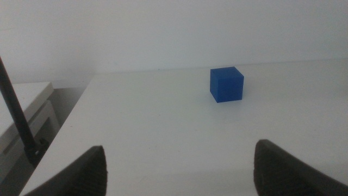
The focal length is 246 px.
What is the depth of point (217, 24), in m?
0.569
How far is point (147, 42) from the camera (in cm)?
58.8
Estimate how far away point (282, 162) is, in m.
0.093
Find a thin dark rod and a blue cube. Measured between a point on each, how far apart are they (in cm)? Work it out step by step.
Thin dark rod: at (19, 122), depth ~ 45.4 cm
Blue cube: at (227, 84), depth ~ 46.4 cm
Gap in the image plane ~ 38.9 cm
Depth gap = 46.4 - 45.4 = 1.0 cm
Straight-line distance = sqrt(gap in the image plane**2 + depth gap**2) = sqrt(38.9**2 + 1.0**2) = 38.9 cm
